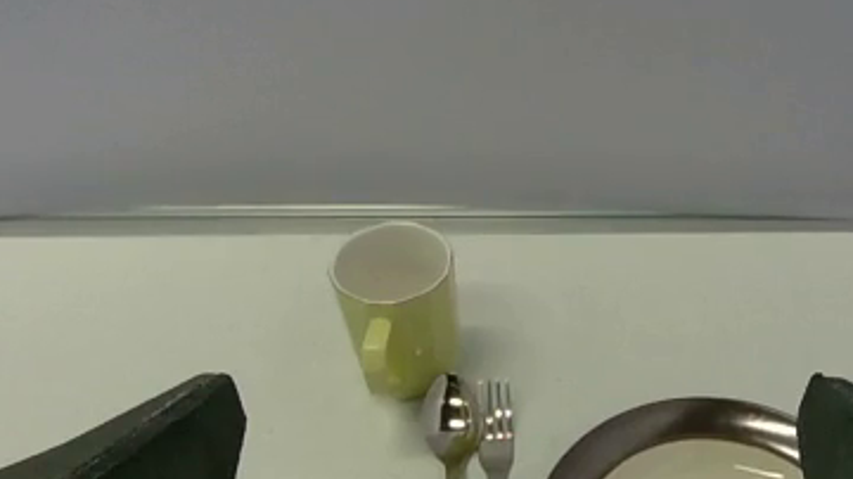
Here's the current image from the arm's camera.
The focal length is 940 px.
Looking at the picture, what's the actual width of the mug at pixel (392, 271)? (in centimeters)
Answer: Approximately 7.3 cm.
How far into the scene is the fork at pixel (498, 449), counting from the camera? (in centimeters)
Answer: 63.5 cm, roughly.
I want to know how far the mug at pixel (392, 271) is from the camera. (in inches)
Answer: The camera is 25.3 in from the mug at pixel (392, 271).
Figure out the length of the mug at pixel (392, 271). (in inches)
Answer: Roughly 4.6 in.
